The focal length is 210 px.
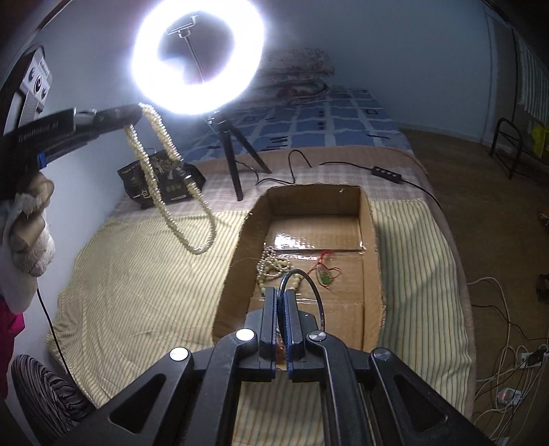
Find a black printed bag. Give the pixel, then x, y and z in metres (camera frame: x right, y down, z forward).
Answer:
(161,182), at (-0.299, -0.148, 0.481)

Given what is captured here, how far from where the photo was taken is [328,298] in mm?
264

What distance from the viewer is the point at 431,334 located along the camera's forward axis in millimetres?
196

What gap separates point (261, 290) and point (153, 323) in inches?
7.87

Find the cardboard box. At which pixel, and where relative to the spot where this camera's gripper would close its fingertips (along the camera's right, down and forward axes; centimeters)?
[372, 240], offset (12.0, -3.4, 11.5)

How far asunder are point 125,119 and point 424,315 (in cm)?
39.2

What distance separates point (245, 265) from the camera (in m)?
0.291

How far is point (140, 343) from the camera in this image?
271 millimetres

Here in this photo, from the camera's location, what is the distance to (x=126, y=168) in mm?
454

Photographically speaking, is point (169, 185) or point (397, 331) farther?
point (169, 185)

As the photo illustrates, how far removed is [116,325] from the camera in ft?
0.993

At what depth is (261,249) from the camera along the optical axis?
336 millimetres

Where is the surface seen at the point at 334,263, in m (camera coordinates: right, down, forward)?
(0.084, 0.037, 0.296)

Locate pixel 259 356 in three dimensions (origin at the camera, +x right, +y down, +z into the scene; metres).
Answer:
(-0.006, 0.044, 0.069)

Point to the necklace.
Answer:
[171, 195]

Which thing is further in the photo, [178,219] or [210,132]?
[210,132]

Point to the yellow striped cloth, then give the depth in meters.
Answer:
[137,274], 0.376 meters

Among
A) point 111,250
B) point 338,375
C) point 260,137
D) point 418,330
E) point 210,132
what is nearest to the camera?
point 338,375

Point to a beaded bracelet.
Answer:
[271, 269]

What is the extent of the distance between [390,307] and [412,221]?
0.163m

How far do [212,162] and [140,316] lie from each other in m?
0.502

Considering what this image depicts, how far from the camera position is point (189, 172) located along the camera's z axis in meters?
0.470

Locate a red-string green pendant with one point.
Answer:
[324, 274]
